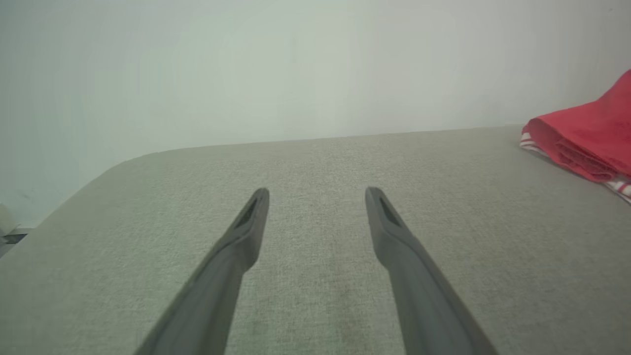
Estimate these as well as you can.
The depth of the surface at (179, 211) is 25.8 cm.
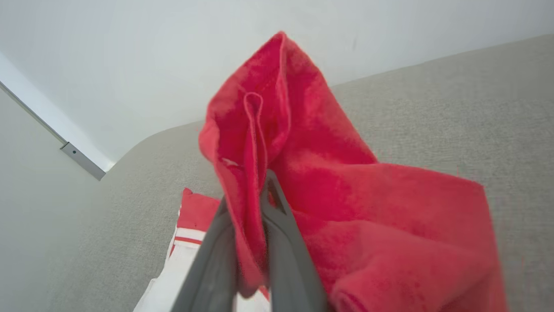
The depth of the surface at (376, 25) is 48.2 cm.
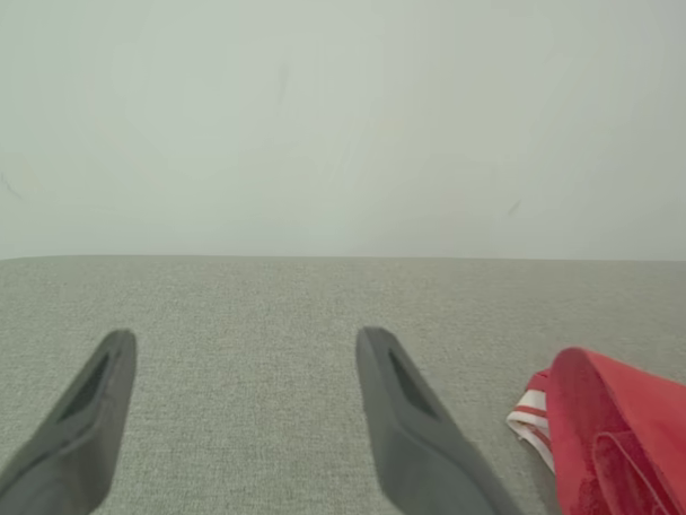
The depth of the surface at (464, 303) is 42.2 cm.
